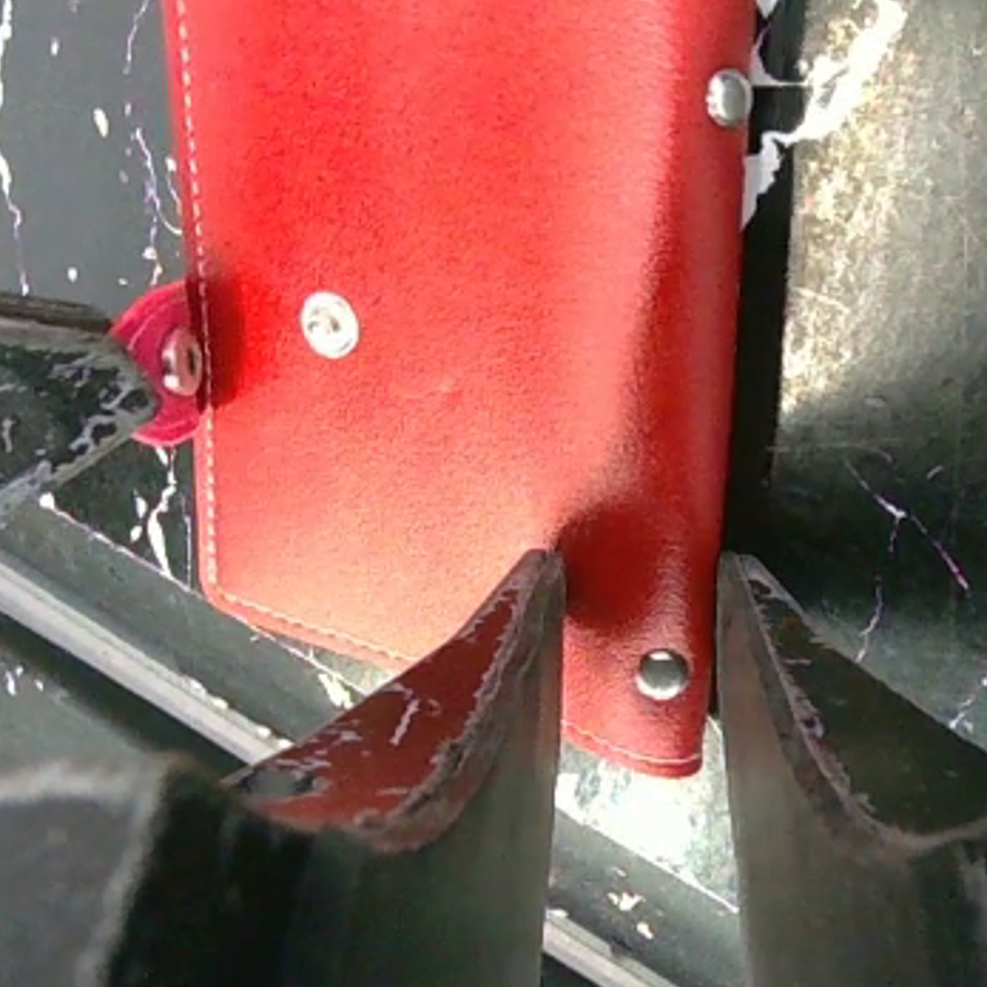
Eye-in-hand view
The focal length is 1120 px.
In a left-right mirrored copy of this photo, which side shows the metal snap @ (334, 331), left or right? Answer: Right.
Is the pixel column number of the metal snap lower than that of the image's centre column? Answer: Yes.
